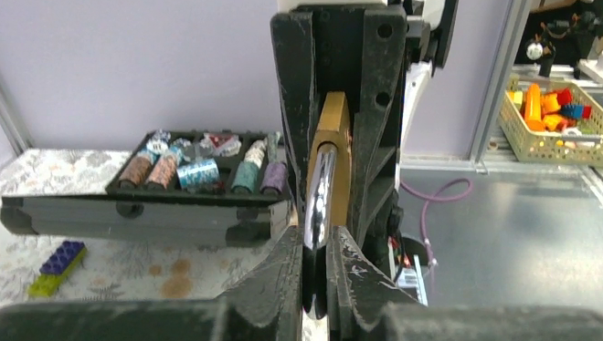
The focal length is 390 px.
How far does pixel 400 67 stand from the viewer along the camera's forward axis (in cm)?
19.6

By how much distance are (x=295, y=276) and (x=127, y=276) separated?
1.954ft

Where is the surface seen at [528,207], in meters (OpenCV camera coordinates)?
(0.430, 0.070, 0.711)

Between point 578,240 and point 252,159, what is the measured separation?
1.968 feet

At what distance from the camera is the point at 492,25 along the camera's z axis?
700mm

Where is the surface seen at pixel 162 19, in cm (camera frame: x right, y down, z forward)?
(-25.9, -28.2, 75.9)

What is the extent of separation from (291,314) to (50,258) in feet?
2.221

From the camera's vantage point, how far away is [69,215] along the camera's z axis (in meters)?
0.480

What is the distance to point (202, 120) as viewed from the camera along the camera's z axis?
87.4 cm

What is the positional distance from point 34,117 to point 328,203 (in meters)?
0.982

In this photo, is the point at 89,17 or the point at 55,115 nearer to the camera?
the point at 89,17

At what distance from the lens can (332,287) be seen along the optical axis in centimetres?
8.7

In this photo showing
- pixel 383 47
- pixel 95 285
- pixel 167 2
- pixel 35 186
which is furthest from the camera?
pixel 35 186

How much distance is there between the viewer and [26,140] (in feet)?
3.063

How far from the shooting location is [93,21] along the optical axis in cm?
77.3

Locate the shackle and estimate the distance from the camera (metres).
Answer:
(319, 201), 0.137 metres

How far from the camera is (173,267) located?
623mm
